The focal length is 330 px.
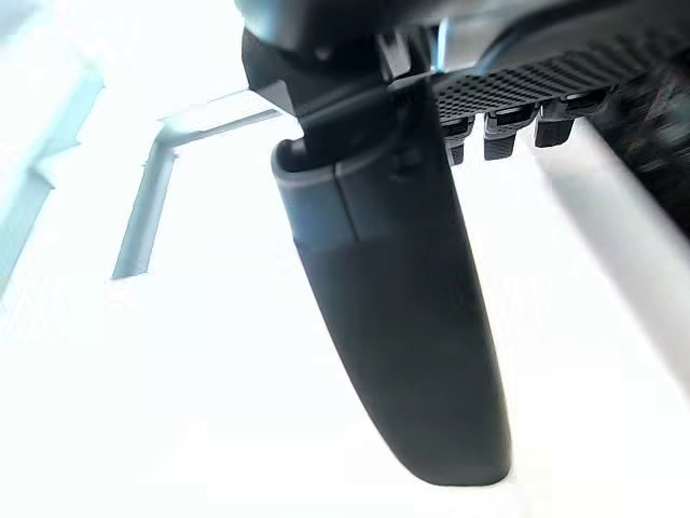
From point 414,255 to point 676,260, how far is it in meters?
0.229

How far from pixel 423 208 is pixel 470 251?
0.013 meters

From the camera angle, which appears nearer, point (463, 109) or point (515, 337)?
point (463, 109)

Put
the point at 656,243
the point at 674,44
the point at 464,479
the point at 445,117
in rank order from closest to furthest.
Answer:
the point at 674,44 < the point at 445,117 < the point at 464,479 < the point at 656,243

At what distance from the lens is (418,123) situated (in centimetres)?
4.2

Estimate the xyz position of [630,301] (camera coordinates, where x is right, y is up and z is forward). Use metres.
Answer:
(0.155, -0.021, 0.181)

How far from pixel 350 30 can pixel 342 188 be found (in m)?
0.018

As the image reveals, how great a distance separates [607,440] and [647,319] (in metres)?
0.110

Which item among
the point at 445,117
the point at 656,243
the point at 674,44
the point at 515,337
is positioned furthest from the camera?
the point at 656,243

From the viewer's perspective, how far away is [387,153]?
1.66 inches

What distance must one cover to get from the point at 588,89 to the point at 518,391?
9.9 cm

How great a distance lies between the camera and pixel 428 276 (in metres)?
0.052

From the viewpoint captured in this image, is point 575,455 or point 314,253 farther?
point 575,455

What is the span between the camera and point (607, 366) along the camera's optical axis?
0.381ft

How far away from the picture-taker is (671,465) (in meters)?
0.097

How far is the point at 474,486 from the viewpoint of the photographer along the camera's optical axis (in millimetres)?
95

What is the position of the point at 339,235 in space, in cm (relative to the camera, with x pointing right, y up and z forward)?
(-0.2, 0.4, 4.8)

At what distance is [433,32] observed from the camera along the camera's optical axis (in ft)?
0.121

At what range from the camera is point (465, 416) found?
0.073 m

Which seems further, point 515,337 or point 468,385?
point 515,337

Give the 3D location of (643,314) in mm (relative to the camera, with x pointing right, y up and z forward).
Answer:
(159, -28, 176)

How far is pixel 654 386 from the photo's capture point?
0.483 feet

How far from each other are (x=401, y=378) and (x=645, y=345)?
17.6 cm
